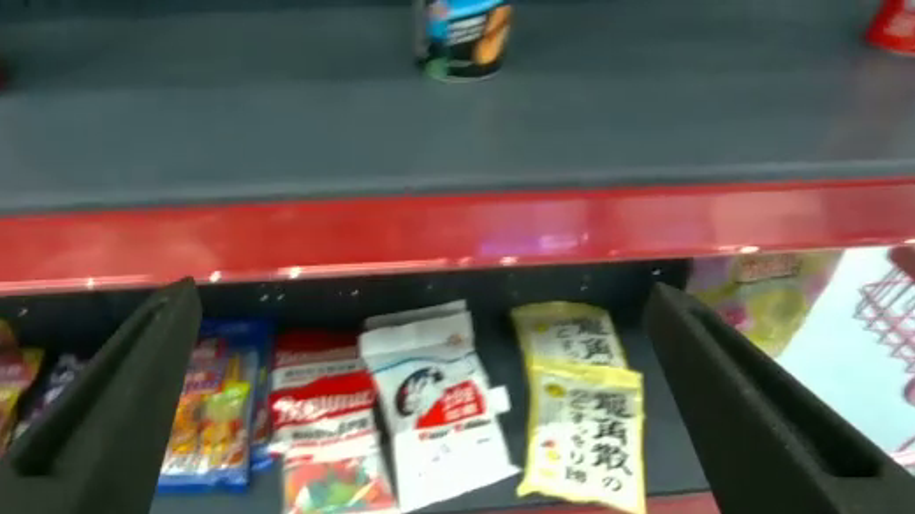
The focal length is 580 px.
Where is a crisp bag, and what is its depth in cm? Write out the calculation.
Location: (421, 354)
Endpoints: (407, 324), (461, 494)
Apparent size = √((461 − 407)² + (494 − 324)²) = 178 px
True size ≈ 20.9 cm
Depth = focal length × true size / apparent size = 580 × 20.9 / 178 = 68.1 cm
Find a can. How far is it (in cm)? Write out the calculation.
Location: (460, 25)
Endpoints: (417, 40), (505, 40)
Apparent size = 505 − 417 = 88 px
True size ≈ 6.1 cm
Depth = focal length × true size / apparent size = 580 × 6.1 / 88 = 40.2 cm
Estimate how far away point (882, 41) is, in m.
0.449
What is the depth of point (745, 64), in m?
0.425
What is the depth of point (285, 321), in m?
0.802
